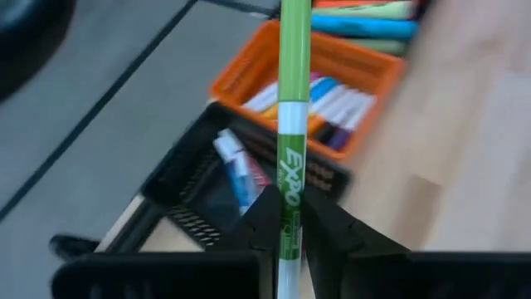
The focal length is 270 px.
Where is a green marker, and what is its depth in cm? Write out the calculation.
Pixel: (294, 63)
Edge pixels: (278, 149), (305, 149)
Size in the image = 305 - 278 = 27 px
Actual size ≈ 1.0 cm
Distance from the camera = focal length × actual size / size in the image = 270 × 1.0 / 27 = 10.0 cm
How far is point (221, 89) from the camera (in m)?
0.279
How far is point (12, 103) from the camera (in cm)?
180.1
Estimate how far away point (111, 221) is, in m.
1.239
